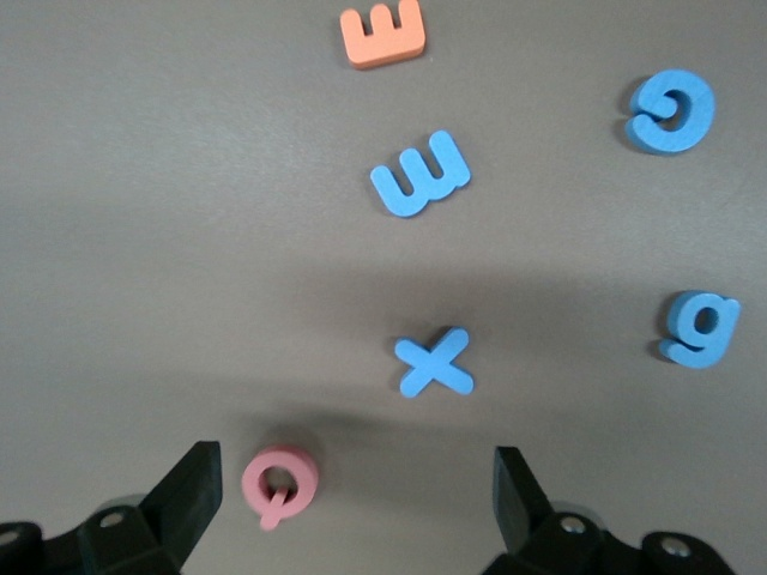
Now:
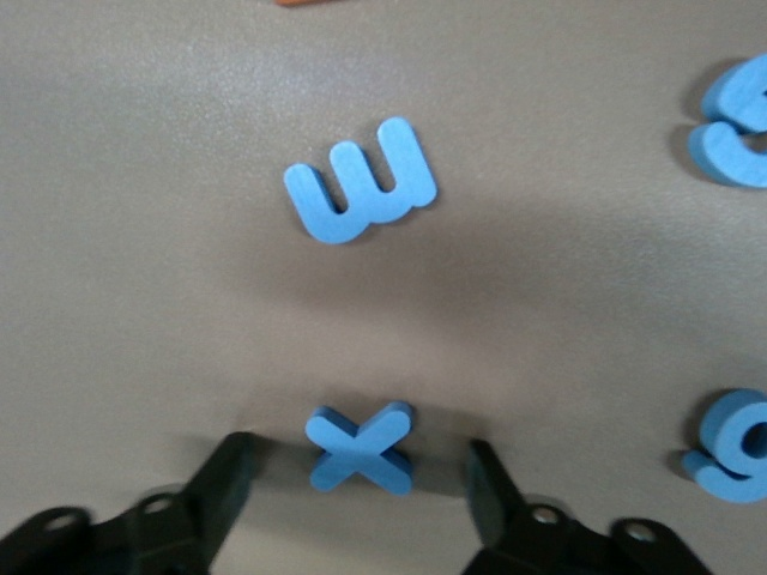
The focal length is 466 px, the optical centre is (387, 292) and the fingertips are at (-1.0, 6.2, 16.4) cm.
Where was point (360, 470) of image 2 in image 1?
[436, 377]
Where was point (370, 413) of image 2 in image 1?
[439, 336]
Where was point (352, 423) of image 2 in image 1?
[426, 345]
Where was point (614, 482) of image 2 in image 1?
[614, 370]
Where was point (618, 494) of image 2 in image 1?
[619, 379]
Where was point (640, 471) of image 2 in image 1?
[632, 359]
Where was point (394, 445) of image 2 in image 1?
[458, 356]
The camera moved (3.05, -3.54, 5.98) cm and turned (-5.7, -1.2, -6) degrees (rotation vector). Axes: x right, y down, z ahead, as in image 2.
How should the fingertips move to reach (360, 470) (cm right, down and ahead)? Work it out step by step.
In image 1: (436, 377)
Lens distortion: small
Corrected for the turn = (436, 377) rotated by (5.7, 1.2, 6) degrees = (438, 335)
Disparity in y = 335 - 470 = -135 px
Pixels from centre = 335 - 292 = 43 px
Depth = (focal length * move down - pixels from centre * move ahead) / disparity = (466 * (-3.54) - 43 * 5.98) / (-135) = (-1649.64 - 257.14) / (-135) = -1906.78 / (-135) = 14.1 cm
Right of the camera = (x - centre x) * depth / focal length = (360 - 387) * 14.1 / 466 = -0.8 cm
Down from the camera = (y - centre y) * depth / focal length = (470 - 292) * 14.1 / 466 = 5.4 cm
Offset = (right, down, depth) - fingertips = (-0.8, 5.4, 14.1) - (-1.0, 6.2, 16.4) = (0.2, -0.8, -2.3) cm
Between the fingers? maybe
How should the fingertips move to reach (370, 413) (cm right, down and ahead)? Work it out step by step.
In image 1: (439, 336)
Lens distortion: small
Corrected for the turn = (439, 336) rotated by (5.7, 1.2, 6) degrees = (446, 295)
Disparity in y = 295 - 413 = -118 px
Pixels from centre = 295 - 292 = 3 px
Depth = (focal length * move down - pixels from centre * move ahead) / disparity = (466 * (-3.54) - 3 * 5.98) / (-118) = (-1649.64 - 17.94) / (-118) = -1667.58 / (-118) = 14.1 cm
Right of the camera = (x - centre x) * depth / focal length = (370 - 387) * 14.1 / 466 = -0.5 cm
Down from the camera = (y - centre y) * depth / focal length = (413 - 292) * 14.1 / 466 = 3.7 cm
Offset = (right, down, depth) - fingertips = (-0.5, 3.7, 14.1) - (-1.0, 6.2, 16.4) = (0.5, -2.5, -2.3) cm
Between the fingers? no
